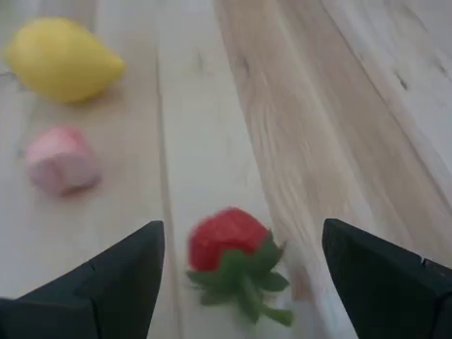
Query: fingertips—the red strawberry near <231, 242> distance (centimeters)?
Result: 0.8 cm.
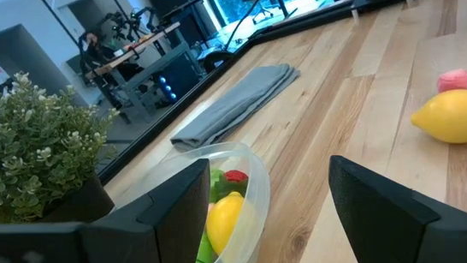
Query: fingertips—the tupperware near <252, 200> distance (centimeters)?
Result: 12.6 cm.
